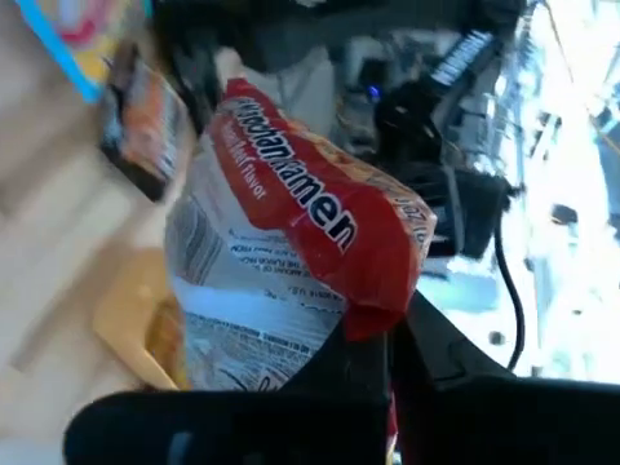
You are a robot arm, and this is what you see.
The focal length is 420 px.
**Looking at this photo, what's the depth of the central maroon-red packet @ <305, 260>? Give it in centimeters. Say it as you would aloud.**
ten centimetres

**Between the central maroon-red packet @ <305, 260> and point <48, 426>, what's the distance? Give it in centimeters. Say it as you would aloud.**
forty-nine centimetres

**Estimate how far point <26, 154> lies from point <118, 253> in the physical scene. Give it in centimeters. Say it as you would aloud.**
seventeen centimetres

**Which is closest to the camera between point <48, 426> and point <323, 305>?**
point <323, 305>

